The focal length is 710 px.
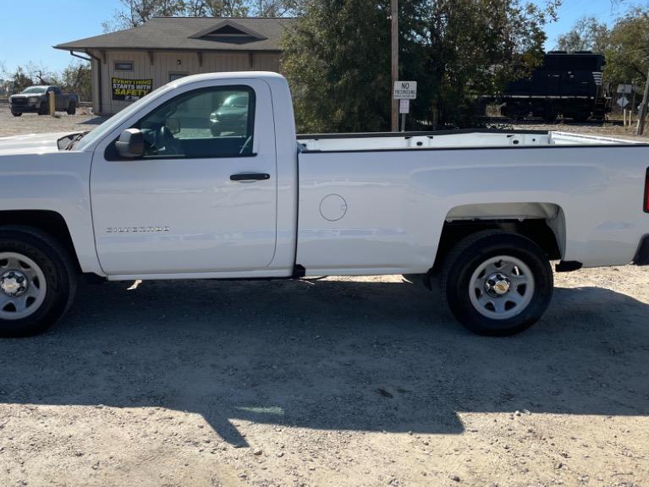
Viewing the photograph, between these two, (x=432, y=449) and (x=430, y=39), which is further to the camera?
(x=430, y=39)

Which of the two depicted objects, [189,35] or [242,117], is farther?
[189,35]

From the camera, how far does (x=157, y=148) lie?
511 centimetres

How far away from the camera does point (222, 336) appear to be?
5.36 meters

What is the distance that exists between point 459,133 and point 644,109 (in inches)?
1041

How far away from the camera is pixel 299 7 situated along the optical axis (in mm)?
20308

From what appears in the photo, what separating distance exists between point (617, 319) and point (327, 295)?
2497 mm

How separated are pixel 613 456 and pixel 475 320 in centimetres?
172

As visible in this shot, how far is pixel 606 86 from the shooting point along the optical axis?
46418 millimetres

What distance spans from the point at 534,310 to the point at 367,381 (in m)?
1.62

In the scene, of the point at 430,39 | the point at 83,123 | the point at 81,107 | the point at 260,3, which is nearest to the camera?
the point at 430,39

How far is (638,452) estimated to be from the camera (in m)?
3.95

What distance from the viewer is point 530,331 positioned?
5774 millimetres

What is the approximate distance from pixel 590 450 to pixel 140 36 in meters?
32.6

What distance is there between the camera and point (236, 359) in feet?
16.2

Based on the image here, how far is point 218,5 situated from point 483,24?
42.8 meters

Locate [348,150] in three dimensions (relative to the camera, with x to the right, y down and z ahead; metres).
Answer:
(0.17, -0.69, 5.22)

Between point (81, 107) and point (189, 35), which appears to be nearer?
point (189, 35)

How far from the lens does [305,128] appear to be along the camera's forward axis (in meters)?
19.4

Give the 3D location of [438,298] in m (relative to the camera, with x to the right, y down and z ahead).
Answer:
(1.06, 0.51, 6.63)

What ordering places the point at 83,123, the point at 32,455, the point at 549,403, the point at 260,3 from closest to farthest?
the point at 32,455
the point at 549,403
the point at 83,123
the point at 260,3

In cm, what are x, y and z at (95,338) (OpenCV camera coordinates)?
(-172, 72, 523)

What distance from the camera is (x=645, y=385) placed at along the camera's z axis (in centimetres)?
485
